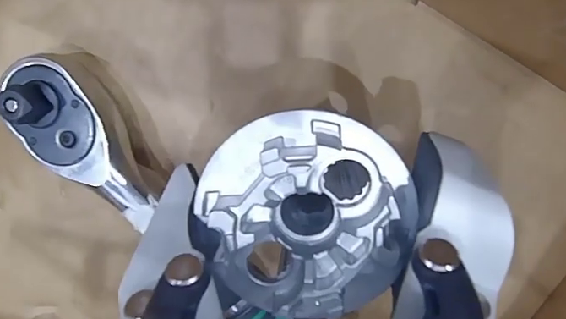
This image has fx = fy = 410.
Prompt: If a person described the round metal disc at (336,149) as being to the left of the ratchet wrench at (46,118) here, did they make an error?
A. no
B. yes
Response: B

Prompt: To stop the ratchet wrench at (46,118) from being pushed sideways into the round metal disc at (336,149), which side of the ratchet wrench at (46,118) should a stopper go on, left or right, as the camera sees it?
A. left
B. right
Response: B

